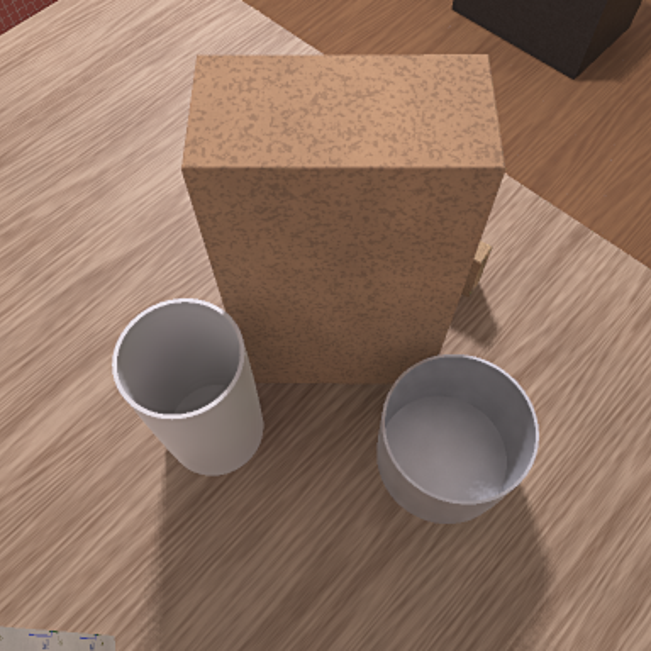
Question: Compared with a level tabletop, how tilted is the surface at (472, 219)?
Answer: 90 degrees

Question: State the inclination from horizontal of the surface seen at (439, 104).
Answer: 0 degrees

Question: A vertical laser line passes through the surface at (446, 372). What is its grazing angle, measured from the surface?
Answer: 0 degrees

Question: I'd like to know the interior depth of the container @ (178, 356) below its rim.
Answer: 113 millimetres

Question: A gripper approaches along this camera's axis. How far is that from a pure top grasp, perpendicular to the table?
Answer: 27 degrees

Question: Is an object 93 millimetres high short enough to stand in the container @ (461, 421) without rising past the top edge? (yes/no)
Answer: no

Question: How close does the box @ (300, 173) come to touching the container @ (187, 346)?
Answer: 4 millimetres

